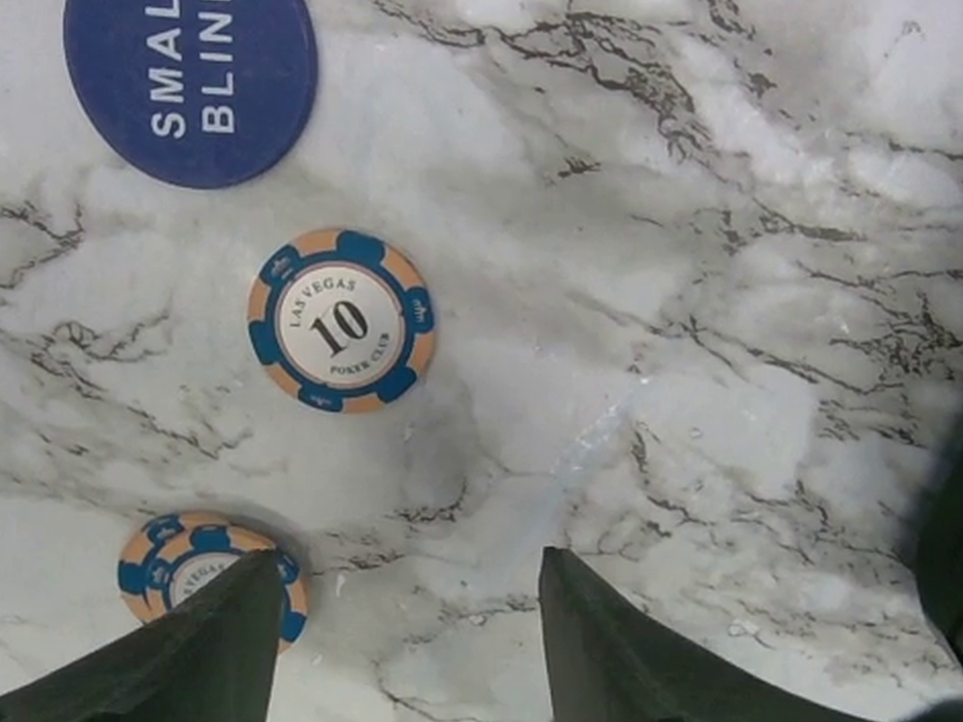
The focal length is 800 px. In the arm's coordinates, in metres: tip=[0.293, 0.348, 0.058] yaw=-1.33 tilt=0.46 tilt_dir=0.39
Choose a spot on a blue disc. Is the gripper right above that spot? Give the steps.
Blue disc: at (194, 60)
Spot straight below the gripper: (428, 470)
Gap right in the image ≈ -0.042 m
Gap up in the image ≈ 0.088 m
Image right, in the arm's axes = (cos(yaw), sin(yaw)) = (cos(-1.33), sin(-1.33)) = (0.238, -0.971)
Image up, in the arm's axes = (-sin(yaw), cos(yaw)) = (0.971, 0.238)
Move = gap right × image right + gap up × image up = -0.042 × (0.238, -0.971) + 0.088 × (0.971, 0.238) = (0.075, 0.062) m
Target = tip + move = (0.293, 0.348) + (0.075, 0.062) = (0.368, 0.410) m
Distance to move = √(0.075² + 0.062²) = 0.097 m
Lined up (within 0.02 m)? 0.097 ≥ 0.02, so no
